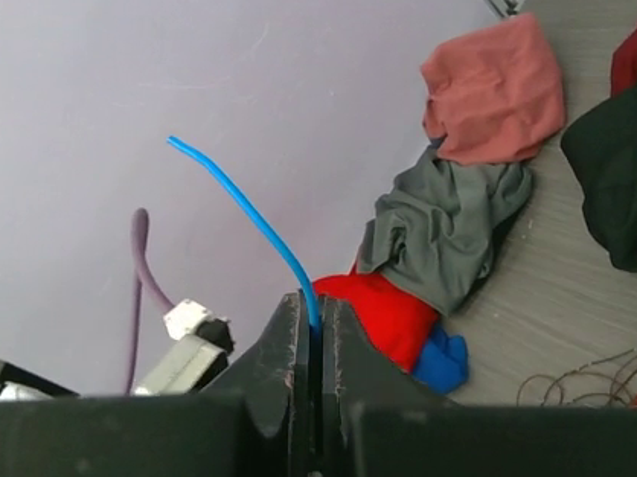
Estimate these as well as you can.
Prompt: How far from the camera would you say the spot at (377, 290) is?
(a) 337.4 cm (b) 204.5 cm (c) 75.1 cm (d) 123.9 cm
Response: c

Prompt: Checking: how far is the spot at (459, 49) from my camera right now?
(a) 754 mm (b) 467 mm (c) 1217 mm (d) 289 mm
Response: a

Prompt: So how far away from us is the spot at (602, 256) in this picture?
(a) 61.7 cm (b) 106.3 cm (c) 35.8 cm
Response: a

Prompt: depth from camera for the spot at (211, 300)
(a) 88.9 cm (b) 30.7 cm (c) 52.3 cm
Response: a

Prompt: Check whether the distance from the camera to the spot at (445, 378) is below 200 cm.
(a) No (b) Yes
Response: b

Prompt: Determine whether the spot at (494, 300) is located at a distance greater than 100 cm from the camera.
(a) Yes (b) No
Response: b

